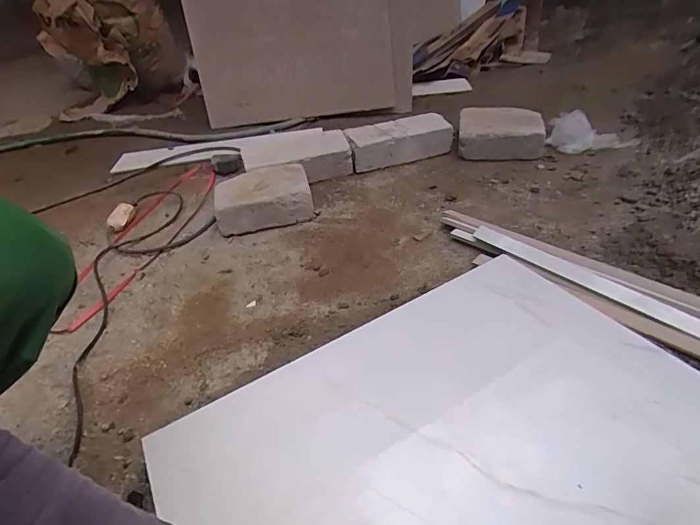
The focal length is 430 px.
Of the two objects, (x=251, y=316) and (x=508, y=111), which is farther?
(x=508, y=111)

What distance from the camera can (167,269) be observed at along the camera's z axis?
2.817ft

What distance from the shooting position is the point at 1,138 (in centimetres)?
175.8

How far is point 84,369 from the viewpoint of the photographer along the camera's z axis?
67.6 cm

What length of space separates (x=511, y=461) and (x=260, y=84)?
130.6 cm

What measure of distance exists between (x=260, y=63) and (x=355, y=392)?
118.6 cm

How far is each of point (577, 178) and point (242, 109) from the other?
1014 millimetres

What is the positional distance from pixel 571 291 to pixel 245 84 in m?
1.165

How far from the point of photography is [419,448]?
17.84 inches

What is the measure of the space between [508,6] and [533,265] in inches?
82.01

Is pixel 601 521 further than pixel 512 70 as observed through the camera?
No

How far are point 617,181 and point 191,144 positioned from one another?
118.0 cm

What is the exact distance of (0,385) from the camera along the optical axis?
13.43 inches

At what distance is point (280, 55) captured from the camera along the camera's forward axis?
133.6 centimetres

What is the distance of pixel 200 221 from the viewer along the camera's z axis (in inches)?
39.47

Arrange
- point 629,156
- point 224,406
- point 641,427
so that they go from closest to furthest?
point 641,427 → point 224,406 → point 629,156

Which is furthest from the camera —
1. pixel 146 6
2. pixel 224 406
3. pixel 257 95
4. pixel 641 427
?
pixel 146 6

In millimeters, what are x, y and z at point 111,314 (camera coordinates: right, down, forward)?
(-428, 93, 776)

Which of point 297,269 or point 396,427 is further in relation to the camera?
point 297,269

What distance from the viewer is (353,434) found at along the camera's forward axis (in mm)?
475

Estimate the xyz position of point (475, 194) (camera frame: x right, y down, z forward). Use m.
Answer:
(0.288, -0.157, 0.999)

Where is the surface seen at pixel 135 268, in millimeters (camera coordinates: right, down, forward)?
(-435, 12, 880)

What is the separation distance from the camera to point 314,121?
142.3cm
